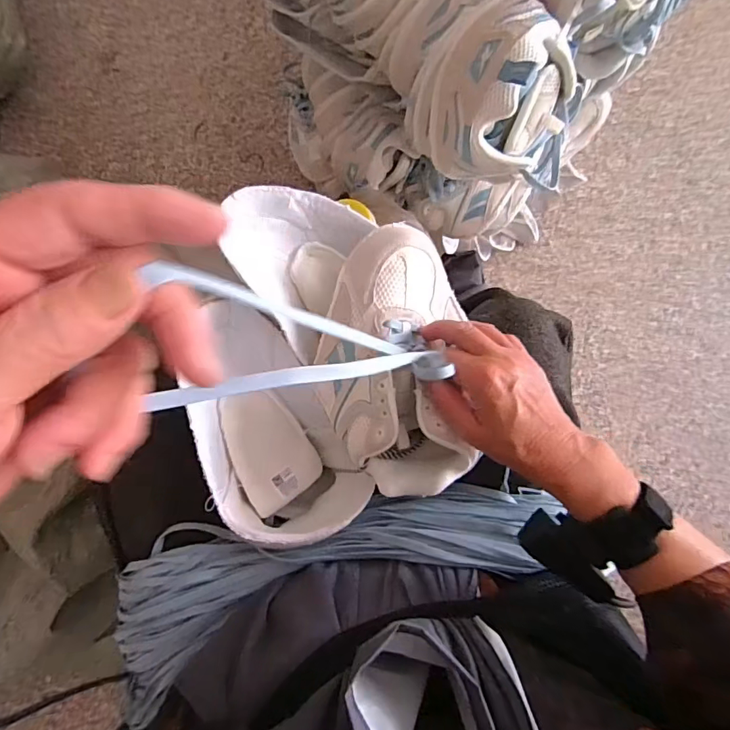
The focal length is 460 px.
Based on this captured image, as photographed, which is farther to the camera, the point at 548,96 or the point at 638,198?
the point at 638,198

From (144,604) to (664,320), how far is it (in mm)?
938

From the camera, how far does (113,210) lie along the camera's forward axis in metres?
0.136

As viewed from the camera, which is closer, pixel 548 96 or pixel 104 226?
pixel 104 226

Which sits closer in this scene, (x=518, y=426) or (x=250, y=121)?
(x=518, y=426)

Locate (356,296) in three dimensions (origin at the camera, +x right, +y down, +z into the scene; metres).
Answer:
(-0.006, -0.058, 0.387)

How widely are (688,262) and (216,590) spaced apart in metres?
0.983

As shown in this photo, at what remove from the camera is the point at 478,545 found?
1.280 ft

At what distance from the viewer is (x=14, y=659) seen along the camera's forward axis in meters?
0.531

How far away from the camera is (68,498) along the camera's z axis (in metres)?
0.555

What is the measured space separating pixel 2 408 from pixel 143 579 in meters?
0.366

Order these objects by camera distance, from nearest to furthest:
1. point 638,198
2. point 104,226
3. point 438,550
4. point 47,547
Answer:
point 104,226, point 438,550, point 47,547, point 638,198

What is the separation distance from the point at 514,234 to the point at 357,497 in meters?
0.643

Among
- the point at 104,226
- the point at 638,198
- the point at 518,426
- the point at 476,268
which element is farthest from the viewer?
the point at 638,198

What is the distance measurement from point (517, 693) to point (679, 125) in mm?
1106

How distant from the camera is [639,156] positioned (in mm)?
911

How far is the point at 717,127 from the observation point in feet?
3.008

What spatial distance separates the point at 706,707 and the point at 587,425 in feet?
2.016

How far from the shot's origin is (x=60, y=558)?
0.542m

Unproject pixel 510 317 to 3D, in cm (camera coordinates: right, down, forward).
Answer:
(13.5, -4.4, 41.9)

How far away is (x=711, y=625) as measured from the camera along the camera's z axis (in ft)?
0.893

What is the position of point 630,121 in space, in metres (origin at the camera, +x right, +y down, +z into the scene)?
(0.548, -0.501, 0.921)

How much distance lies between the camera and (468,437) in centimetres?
35.1
